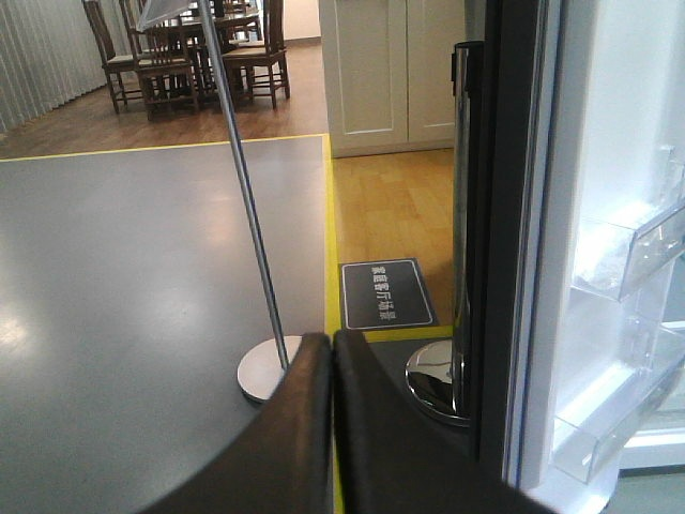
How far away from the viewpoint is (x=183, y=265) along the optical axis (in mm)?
2181

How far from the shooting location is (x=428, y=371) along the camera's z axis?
1408 mm

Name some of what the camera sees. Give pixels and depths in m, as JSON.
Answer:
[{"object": "floor", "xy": [128, 278], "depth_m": 2.120}, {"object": "dark mat", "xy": [385, 291], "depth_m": 1.861}, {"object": "thin metal pole", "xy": [250, 214], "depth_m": 1.247}]

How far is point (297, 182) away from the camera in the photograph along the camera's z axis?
2955mm

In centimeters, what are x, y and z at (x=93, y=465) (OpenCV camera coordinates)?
(-56.5, 55.6, 128.9)

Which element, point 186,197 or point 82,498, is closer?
point 82,498

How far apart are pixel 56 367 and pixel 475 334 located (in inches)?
57.69

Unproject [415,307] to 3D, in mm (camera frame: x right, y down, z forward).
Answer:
(288, 243, 1751)

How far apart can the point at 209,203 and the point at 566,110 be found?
2.441 metres

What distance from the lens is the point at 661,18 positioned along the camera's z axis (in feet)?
1.921

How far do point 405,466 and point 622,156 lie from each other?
64.6 centimetres

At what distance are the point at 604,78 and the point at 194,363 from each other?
1.371m

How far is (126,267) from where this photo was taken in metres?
2.222

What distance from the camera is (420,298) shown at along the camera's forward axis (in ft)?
5.916

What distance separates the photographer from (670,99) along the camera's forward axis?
0.647m

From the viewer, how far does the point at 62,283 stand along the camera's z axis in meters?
2.148

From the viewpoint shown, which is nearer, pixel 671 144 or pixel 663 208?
pixel 663 208

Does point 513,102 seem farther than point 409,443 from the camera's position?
Yes
